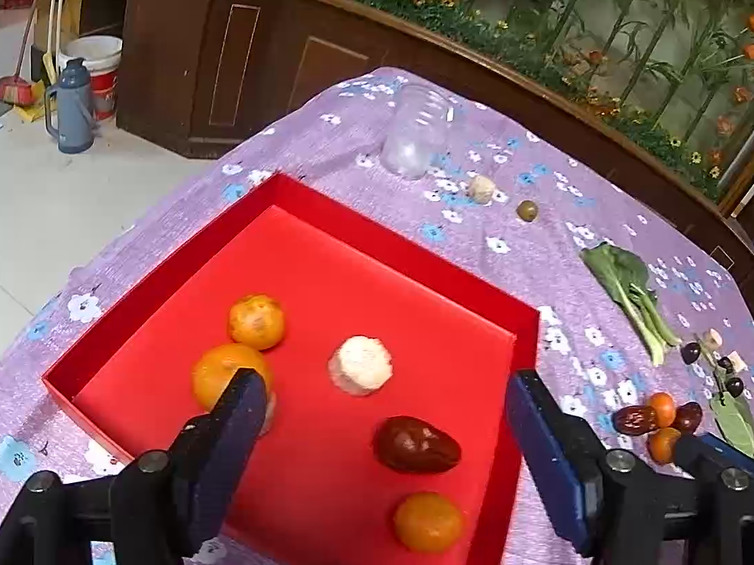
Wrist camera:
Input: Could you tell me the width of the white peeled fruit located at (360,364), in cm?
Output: around 3.6 centimeters
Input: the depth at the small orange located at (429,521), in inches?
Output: around 6.9 inches
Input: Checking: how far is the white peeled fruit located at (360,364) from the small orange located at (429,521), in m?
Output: around 0.095 meters
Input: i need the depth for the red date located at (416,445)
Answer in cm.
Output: around 20.3 centimeters
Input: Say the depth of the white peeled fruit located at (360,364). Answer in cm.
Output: around 23.4 centimeters
